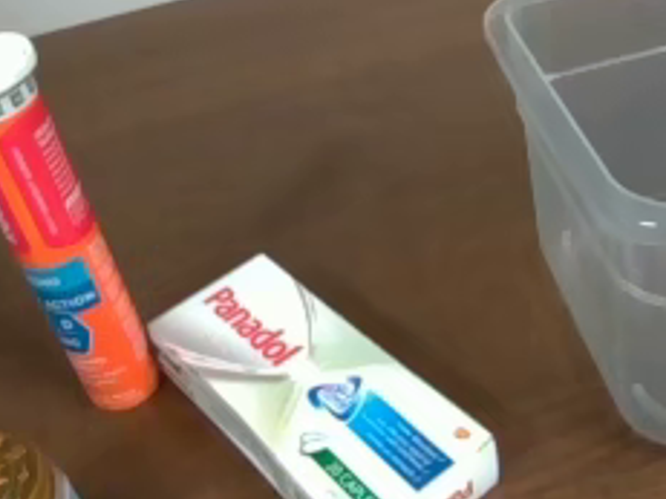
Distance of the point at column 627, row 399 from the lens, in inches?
10.6 inches
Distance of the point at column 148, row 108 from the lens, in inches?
19.6 inches
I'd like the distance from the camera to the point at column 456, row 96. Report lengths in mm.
450 millimeters
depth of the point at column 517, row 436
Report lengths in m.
0.295 meters
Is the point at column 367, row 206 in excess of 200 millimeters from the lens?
yes
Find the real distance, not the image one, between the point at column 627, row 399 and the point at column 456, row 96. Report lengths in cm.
21.7 centimeters
